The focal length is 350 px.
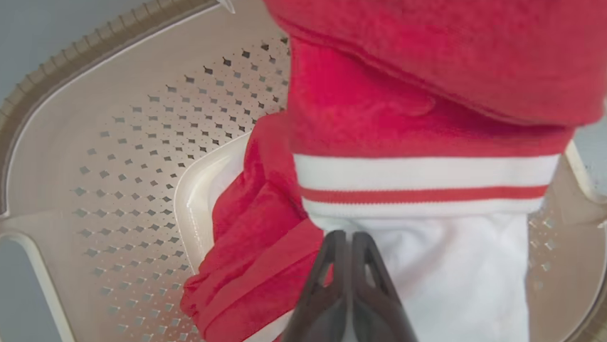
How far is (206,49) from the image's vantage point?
0.211 metres

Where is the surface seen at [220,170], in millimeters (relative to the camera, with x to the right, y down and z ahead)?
(-66, 1, 300)

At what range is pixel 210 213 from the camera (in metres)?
0.288

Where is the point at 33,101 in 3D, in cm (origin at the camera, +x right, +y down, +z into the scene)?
(-13.0, -3.3, 18.9)

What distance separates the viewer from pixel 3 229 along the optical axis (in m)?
0.177

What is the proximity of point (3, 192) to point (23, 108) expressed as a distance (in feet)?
0.135

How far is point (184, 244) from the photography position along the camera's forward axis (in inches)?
11.04

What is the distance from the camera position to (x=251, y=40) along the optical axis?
212 millimetres

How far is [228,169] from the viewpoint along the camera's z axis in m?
0.300

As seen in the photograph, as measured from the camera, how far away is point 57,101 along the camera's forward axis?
195 mm

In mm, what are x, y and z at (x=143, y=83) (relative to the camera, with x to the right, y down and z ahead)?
(-89, -49, 217)

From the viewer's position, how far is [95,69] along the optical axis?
0.195 m

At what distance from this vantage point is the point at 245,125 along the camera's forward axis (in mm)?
287
